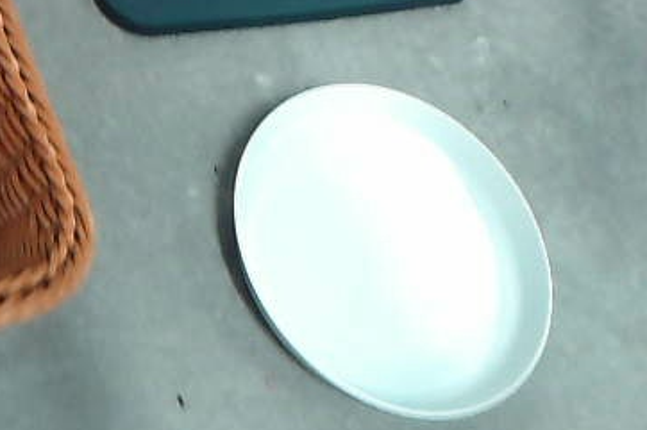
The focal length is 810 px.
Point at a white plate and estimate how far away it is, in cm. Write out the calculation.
Location: (394, 250)
Edges: (262, 123), (521, 381)
Size in the image = sqrt((521 - 262)^2 + (381 - 123)^2) = 366 px
Actual size: about 18.8 cm
Distance = focal length * actual size / size in the image = 810 * 18.8 / 366 = 41.6 cm
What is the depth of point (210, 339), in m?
0.372
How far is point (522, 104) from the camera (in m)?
0.526
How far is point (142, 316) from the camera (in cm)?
36.3
